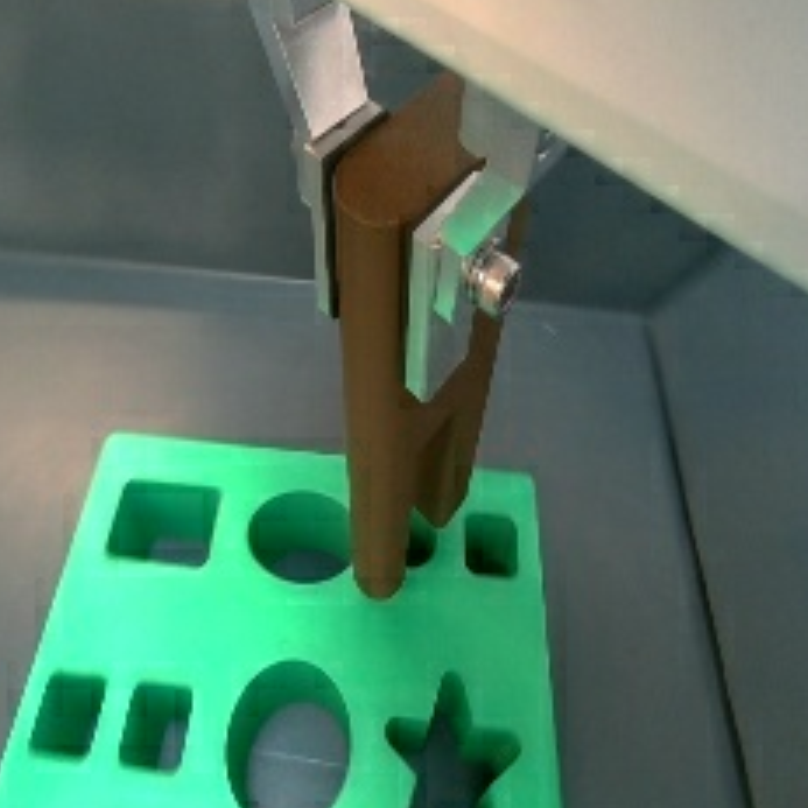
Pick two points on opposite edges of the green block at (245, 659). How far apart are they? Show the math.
Real span: about 23.1 cm
Edge pixels: (36, 659), (547, 659)
Apparent span = 547 - 36 = 511 px
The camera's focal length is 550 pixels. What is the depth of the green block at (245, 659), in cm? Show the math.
Depth = focal length * real span / apparent span = 550 * 23.1 / 511 = 24.9 cm
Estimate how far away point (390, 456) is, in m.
0.164
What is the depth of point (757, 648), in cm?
27.9
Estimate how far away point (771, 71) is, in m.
0.058
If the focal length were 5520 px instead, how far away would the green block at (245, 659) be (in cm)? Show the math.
Depth = focal length * real span / apparent span = 5520 * 23.1 / 511 = 249.5 cm
